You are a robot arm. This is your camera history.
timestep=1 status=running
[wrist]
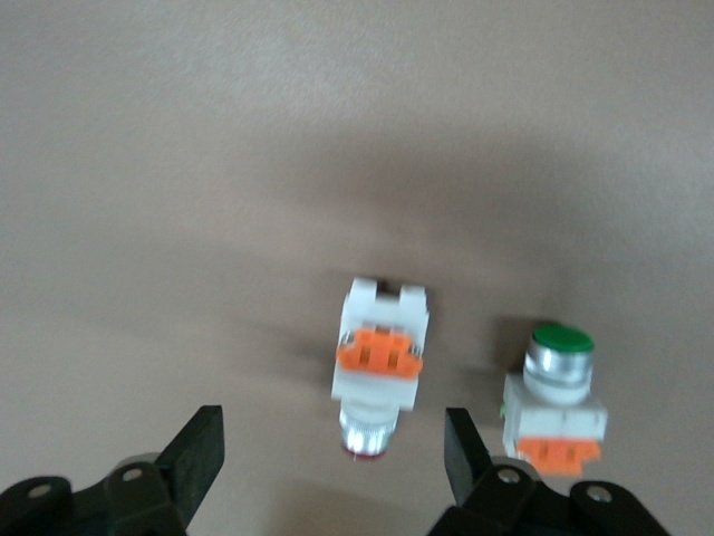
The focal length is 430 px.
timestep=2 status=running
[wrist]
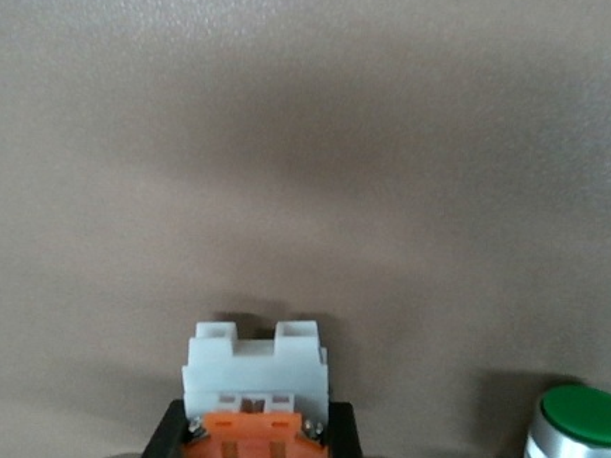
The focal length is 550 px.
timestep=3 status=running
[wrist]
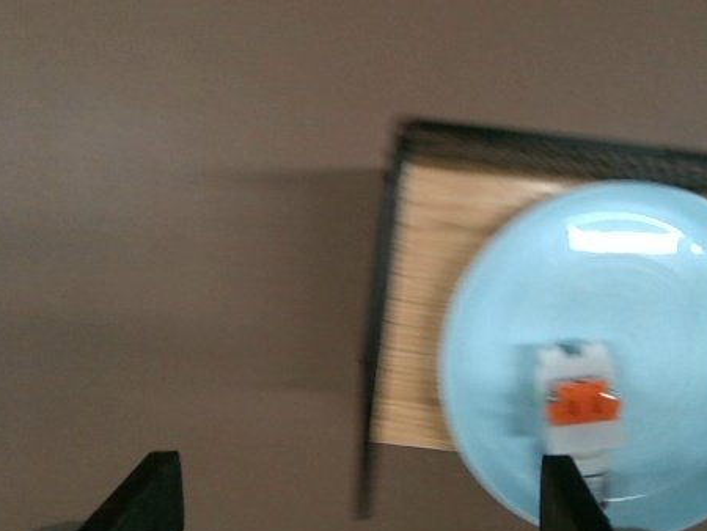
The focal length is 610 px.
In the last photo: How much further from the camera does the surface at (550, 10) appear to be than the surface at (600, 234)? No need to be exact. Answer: Looks like 6 inches.
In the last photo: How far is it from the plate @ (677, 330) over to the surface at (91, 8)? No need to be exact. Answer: 18 inches or so.
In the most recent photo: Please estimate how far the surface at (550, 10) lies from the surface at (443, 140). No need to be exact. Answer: Best guess: 11 inches.
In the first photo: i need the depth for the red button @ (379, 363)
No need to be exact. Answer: Around 7 inches.
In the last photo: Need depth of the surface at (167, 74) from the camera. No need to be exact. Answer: It's roughly 19 inches from the lens.
